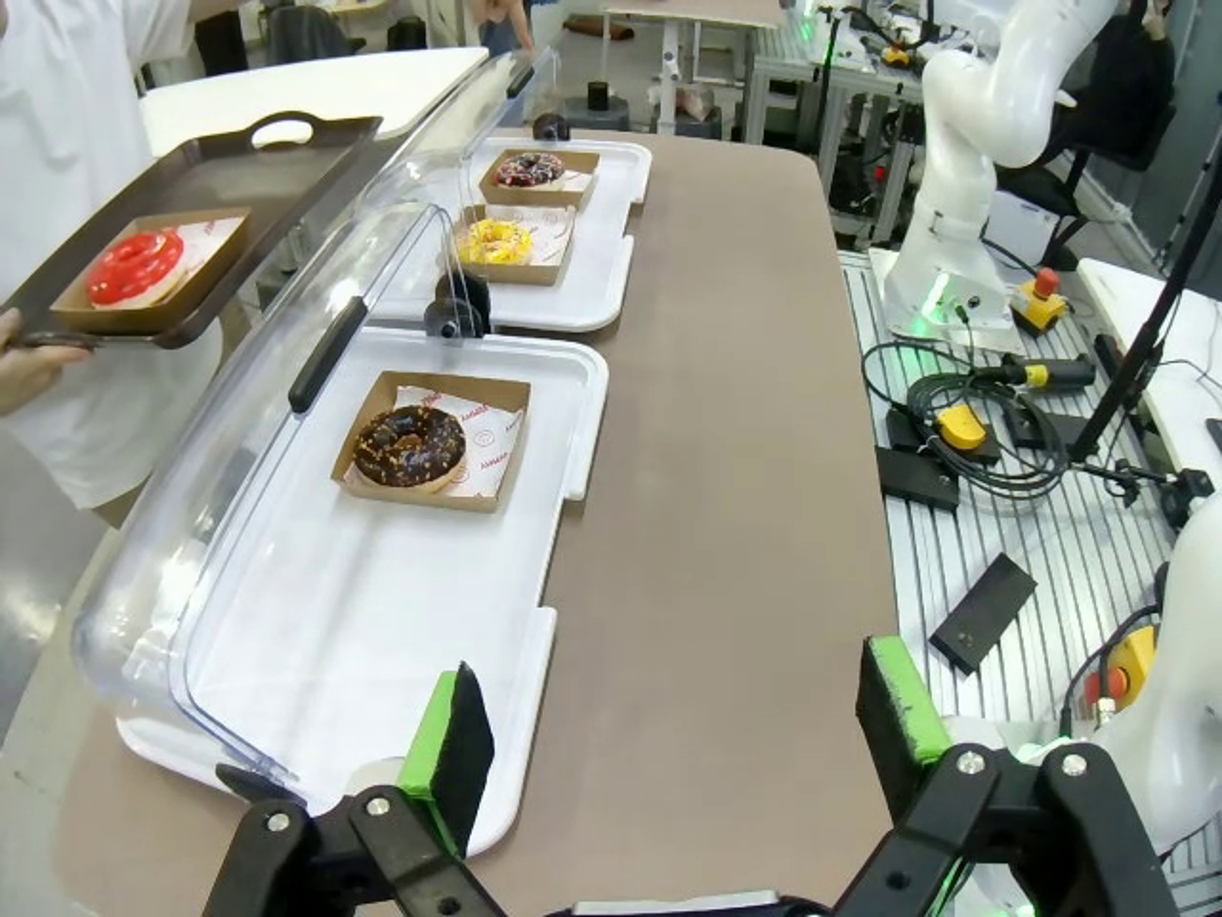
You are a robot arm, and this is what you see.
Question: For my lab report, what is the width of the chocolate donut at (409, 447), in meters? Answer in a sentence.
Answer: Edge to edge, the chocolate donut at (409, 447) spans 0.091m.

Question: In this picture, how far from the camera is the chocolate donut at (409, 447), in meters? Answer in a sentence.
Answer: The chocolate donut at (409, 447) appears at a camera distance of 0.549m.

